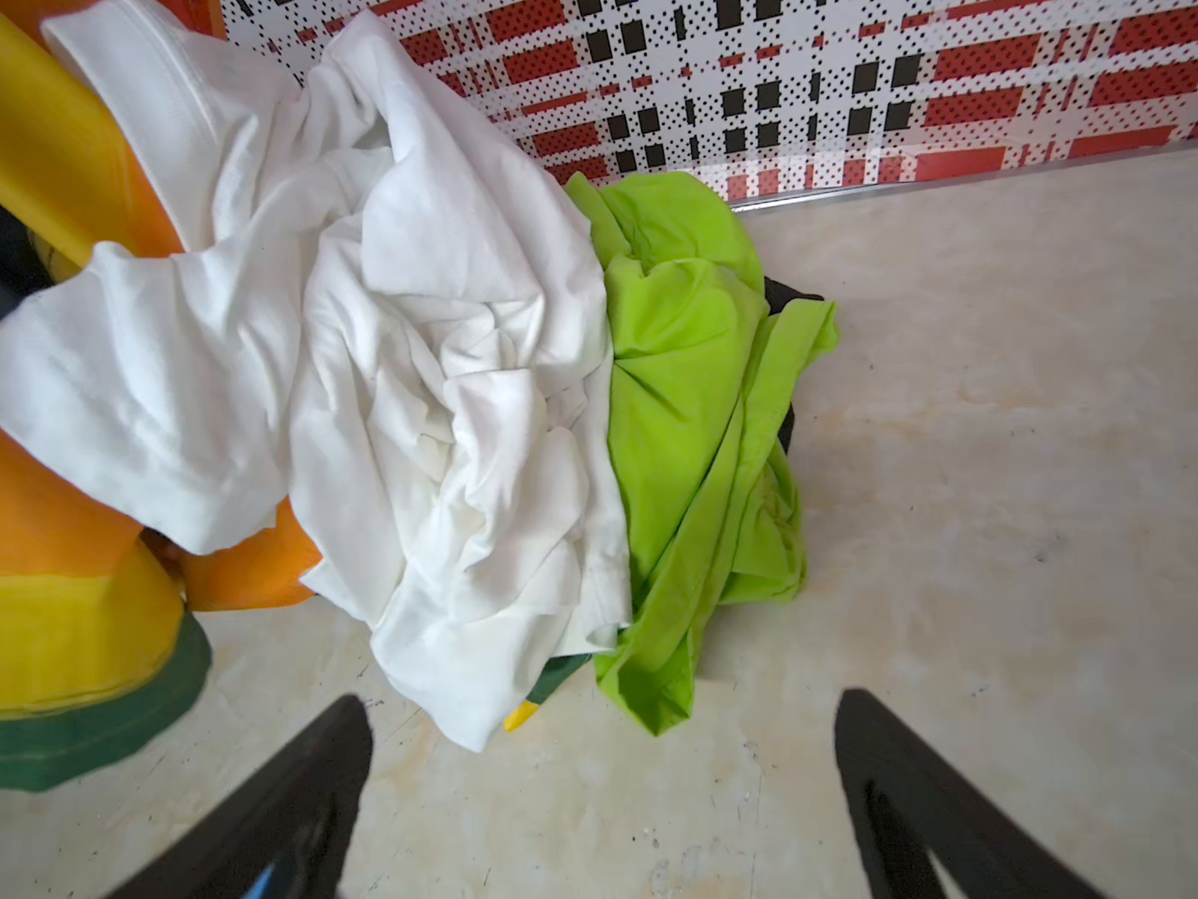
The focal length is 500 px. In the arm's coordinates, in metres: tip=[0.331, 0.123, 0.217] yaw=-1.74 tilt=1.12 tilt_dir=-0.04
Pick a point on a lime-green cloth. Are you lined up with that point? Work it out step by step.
Lime-green cloth: at (711, 360)
Going straight down, the gripper lands at: (703, 796)
Error right in the image: about 0.037 m
Error up in the image: about 0.165 m
Image right, in the arm's axes = (cos(yaw), sin(yaw)) = (cos(-1.74), sin(-1.74)) = (-0.168, -0.986)
Image up, in the arm's axes = (-sin(yaw), cos(yaw)) = (0.986, -0.168)
Move = error right * image right + error up * image up = 0.037 * (-0.168, -0.986) + 0.165 * (0.986, -0.168) = (0.156, -0.064) m
Target = tip + move = (0.331, 0.123) + (0.156, -0.064) = (0.487, 0.059) m
Distance to move = sqrt(0.156^2 + (-0.064)^2) = 0.169 m
Lined up (within 0.02 m)? 0.169 >= 0.02, so no
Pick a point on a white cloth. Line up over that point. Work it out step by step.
White cloth: at (362, 353)
Going straight down, the gripper lands at: (703, 796)
Error right in the image: about -0.107 m
Error up in the image: about 0.137 m
Image right, in the arm's axes = (cos(yaw), sin(yaw)) = (cos(-1.74), sin(-1.74)) = (-0.168, -0.986)
Image up, in the arm's axes = (-sin(yaw), cos(yaw)) = (0.986, -0.168)
Move = error right * image right + error up * image up = -0.107 * (-0.168, -0.986) + 0.137 * (0.986, -0.168) = (0.153, 0.082) m
Target = tip + move = (0.331, 0.123) + (0.153, 0.082) = (0.484, 0.205) m
Distance to move = sqrt(0.153^2 + 0.082^2) = 0.174 m
Lined up to begin with (within 0.02 m)? 0.174 >= 0.02, so no
